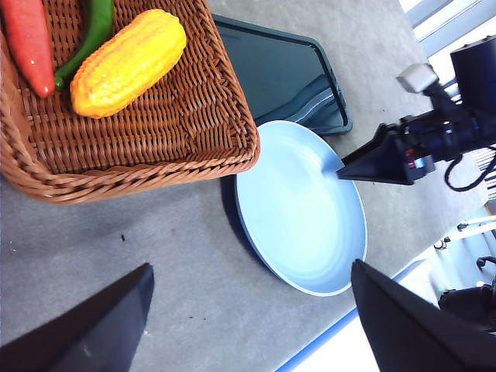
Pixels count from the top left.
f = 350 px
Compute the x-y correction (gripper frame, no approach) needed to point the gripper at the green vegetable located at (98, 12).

Go 5.0in to the left and 4.1in up.

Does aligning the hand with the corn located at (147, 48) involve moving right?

no

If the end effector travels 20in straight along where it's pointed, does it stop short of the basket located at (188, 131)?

no

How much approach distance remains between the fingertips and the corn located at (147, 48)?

Approximately 7.7in.

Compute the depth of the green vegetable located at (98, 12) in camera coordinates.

Estimated at 11.2in.

